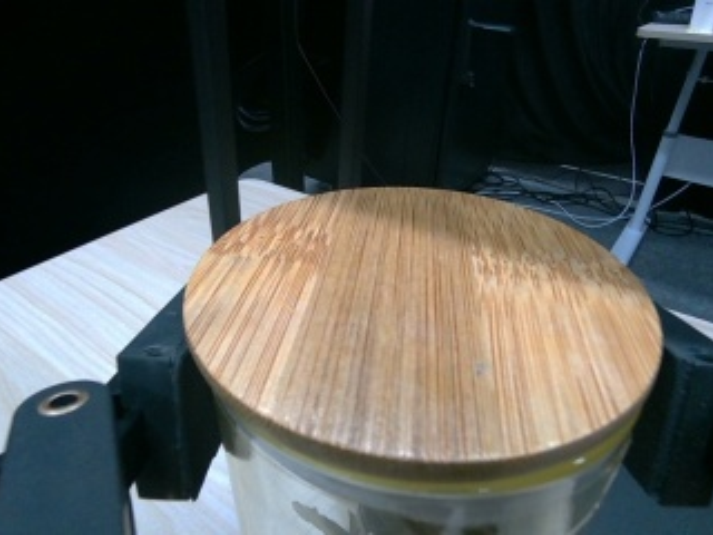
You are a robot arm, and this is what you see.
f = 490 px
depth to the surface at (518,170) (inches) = 85.2
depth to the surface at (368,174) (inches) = 69.8
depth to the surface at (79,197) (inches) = 44.7
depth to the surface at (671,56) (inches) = 62.9
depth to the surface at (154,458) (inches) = 2.8
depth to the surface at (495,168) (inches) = 87.3
